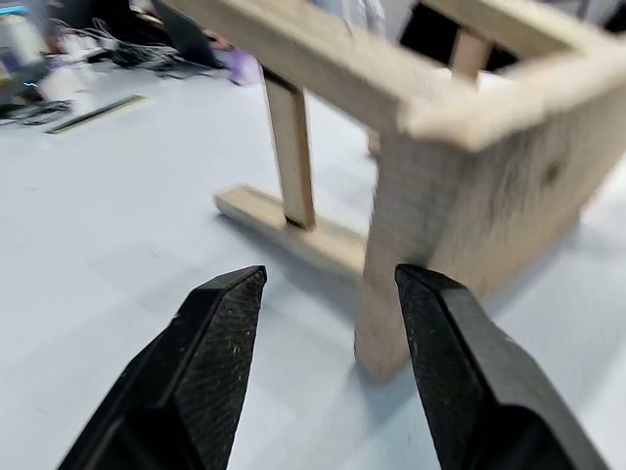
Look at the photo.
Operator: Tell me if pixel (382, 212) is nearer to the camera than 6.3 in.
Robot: Yes
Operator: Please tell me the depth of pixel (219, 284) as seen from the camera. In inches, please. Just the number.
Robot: 3.1
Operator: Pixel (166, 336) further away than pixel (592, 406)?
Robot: No
